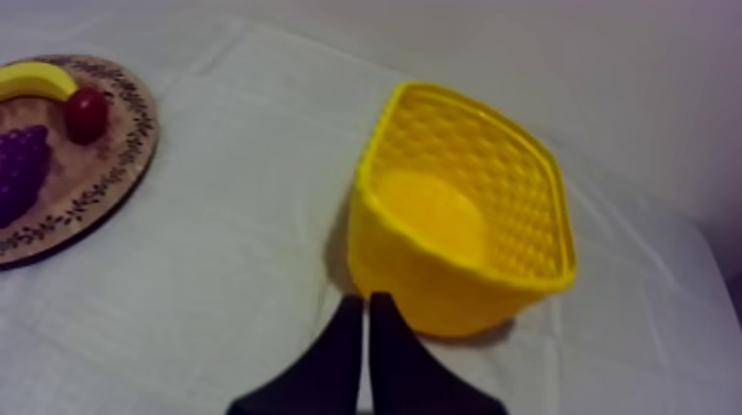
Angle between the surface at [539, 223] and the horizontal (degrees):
79
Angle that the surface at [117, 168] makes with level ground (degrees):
6
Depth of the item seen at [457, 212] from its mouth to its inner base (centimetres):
10.8
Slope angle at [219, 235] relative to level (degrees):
0
